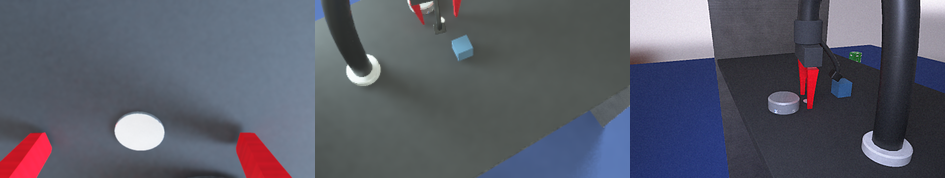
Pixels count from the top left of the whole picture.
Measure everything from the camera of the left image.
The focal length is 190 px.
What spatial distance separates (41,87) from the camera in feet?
0.27

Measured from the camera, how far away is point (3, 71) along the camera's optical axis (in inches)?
3.13

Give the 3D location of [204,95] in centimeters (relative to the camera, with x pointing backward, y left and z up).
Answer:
(-8.4, -2.0, -0.3)

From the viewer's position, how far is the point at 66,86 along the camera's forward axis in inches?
3.26

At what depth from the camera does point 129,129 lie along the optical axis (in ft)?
0.30

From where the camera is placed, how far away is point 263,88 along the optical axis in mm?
82

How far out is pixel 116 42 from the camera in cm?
7.2

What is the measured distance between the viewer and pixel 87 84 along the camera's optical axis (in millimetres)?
82

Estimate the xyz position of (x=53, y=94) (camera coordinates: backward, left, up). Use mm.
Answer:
(-85, 45, -2)

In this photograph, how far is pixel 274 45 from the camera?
0.07 metres

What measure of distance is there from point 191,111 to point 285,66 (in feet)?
0.14

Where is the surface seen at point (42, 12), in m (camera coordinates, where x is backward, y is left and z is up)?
(-0.067, 0.040, 0.026)

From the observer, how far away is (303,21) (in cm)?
6.7

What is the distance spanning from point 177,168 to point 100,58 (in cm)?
7.4
